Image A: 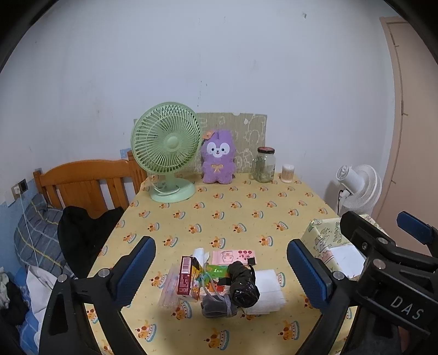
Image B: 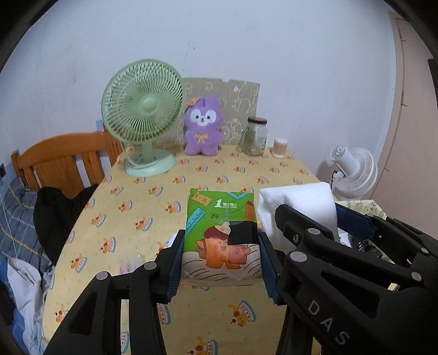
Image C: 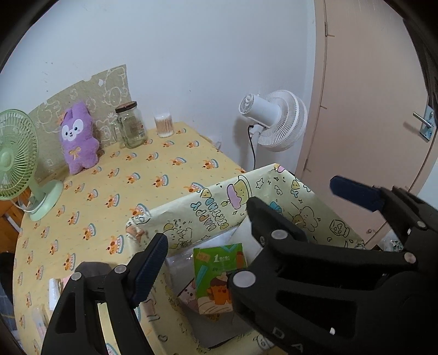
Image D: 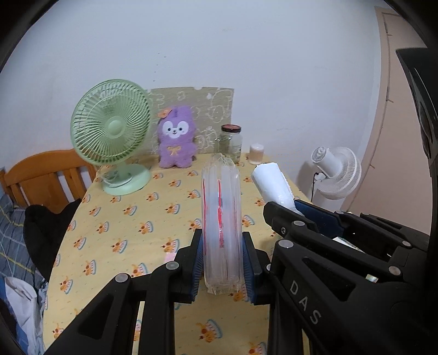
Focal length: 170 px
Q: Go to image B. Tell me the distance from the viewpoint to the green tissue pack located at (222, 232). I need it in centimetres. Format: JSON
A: {"result_cm": 10.5}
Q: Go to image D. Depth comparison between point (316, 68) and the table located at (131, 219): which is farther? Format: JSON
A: {"result": "point (316, 68)"}
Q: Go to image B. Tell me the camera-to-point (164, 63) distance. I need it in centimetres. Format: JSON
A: {"result_cm": 29.1}
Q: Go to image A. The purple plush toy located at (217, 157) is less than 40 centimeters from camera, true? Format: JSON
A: {"result": false}
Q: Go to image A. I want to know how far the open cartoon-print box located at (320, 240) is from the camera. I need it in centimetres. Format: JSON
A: {"result_cm": 24.6}
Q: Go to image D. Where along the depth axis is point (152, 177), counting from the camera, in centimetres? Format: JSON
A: {"result_cm": 52.3}
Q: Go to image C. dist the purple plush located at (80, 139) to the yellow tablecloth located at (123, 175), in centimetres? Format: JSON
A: {"result_cm": 21.3}
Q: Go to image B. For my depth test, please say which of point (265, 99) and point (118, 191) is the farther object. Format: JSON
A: {"result": "point (265, 99)"}
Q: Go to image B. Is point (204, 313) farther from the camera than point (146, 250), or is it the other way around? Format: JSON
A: {"result": "point (146, 250)"}
